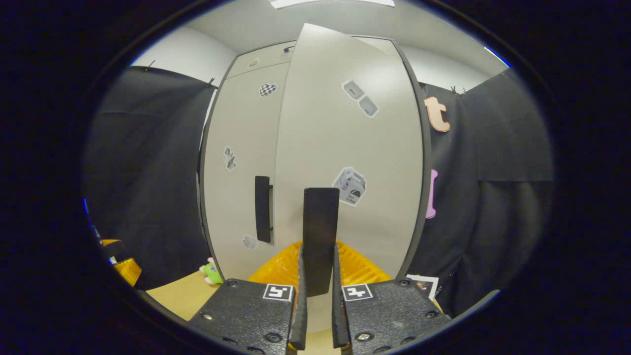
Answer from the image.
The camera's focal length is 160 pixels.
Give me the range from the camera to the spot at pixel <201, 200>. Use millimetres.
The camera is 347 mm from the spot at pixel <201, 200>.
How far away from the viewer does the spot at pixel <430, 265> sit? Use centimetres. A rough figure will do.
I'd say 72 cm.
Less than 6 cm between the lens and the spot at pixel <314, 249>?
No
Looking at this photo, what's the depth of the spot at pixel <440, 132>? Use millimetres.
688 mm.
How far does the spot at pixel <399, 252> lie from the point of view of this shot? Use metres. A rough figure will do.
It's 0.25 m away.
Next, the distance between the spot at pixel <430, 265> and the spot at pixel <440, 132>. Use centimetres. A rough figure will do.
Somewhere around 98 cm.
